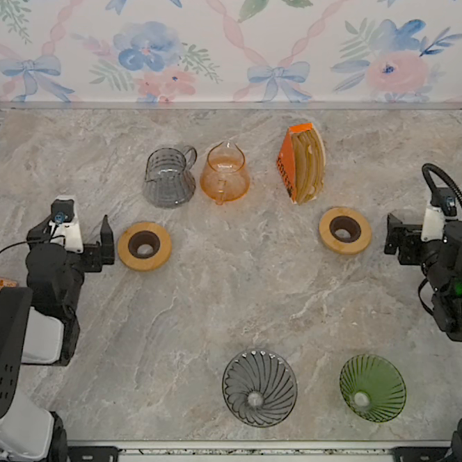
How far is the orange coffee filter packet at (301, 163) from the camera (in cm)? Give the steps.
Endpoints: (301, 122), (301, 204)
Real size ≈ 16.8 cm
Size in pixels = 204 - 122 = 82 px
Focal length ≈ 520 px
Depth = focal length · real size / size in pixels = 520 · 16.8 / 82 = 106.5 cm
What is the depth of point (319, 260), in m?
0.989
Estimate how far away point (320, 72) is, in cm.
122.6
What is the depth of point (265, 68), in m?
1.215
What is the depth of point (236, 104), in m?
1.288
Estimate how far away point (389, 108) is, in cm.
127.0
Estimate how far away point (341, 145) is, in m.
1.179
